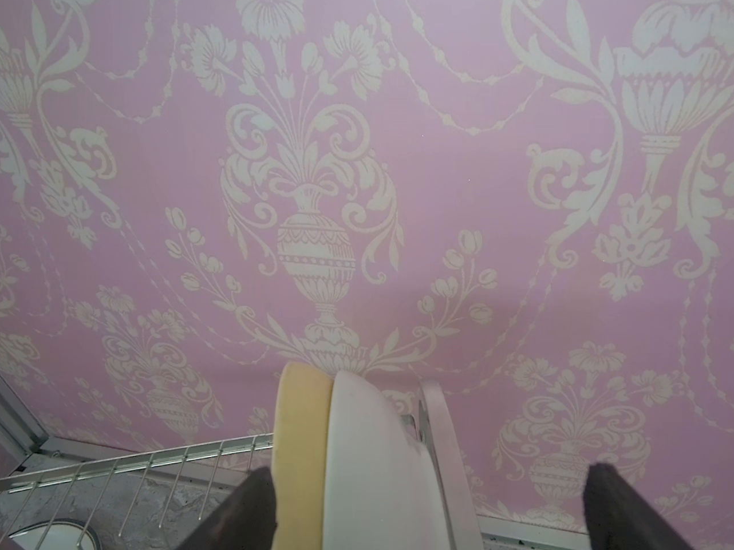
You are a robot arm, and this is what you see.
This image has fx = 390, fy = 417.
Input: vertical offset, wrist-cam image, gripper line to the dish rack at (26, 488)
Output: 15.8 cm down
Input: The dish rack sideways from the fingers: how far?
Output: 27.8 cm left
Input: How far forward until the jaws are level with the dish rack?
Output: Around 11.0 cm
